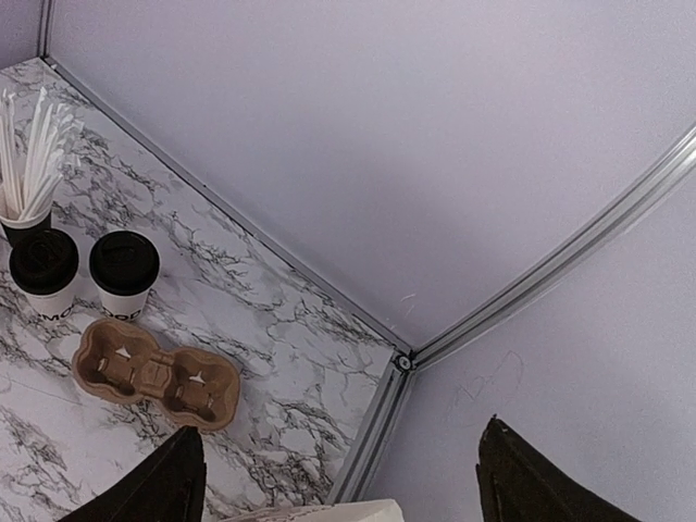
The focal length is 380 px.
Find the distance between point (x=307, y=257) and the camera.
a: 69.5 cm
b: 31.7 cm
a
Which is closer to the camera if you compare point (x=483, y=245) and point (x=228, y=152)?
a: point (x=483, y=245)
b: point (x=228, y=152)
a
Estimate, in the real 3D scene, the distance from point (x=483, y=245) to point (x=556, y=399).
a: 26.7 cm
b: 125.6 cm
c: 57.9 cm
a
